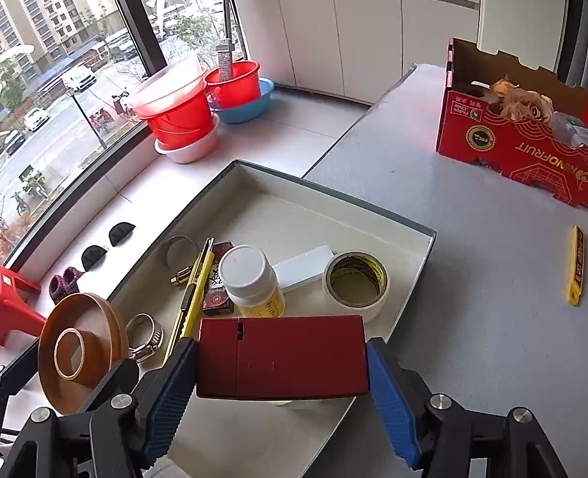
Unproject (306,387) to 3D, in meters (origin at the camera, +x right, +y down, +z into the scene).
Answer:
(0.005, 0.054, 0.100)

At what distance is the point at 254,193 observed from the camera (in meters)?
0.305

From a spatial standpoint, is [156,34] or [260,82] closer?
[156,34]

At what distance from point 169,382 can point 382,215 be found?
199mm

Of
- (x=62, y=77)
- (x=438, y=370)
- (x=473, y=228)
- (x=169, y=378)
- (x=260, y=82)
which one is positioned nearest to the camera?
(x=169, y=378)

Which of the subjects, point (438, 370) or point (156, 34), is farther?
point (156, 34)

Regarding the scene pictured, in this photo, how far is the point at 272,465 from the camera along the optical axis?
15.7cm

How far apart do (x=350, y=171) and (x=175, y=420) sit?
0.288m

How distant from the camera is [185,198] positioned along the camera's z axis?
3.762 ft

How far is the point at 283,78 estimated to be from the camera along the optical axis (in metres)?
1.444

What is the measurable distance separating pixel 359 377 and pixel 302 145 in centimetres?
120.9

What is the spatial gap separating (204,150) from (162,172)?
0.235 m

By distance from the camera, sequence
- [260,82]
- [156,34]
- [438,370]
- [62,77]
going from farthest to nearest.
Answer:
[260,82] → [156,34] → [62,77] → [438,370]

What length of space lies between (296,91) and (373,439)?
5.460 feet

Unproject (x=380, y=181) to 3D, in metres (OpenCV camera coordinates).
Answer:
(0.090, -0.061, 0.299)

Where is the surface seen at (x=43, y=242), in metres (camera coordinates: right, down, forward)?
(-1.142, -0.013, 1.008)

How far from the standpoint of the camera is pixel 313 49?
1180mm

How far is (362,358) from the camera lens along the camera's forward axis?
4.17 inches

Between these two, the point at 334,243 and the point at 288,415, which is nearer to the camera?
the point at 288,415

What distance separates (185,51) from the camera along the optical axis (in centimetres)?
126.8

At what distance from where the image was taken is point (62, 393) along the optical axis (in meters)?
0.128

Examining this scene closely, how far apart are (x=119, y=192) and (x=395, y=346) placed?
1.455 m

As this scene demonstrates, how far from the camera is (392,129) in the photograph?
1.155 feet
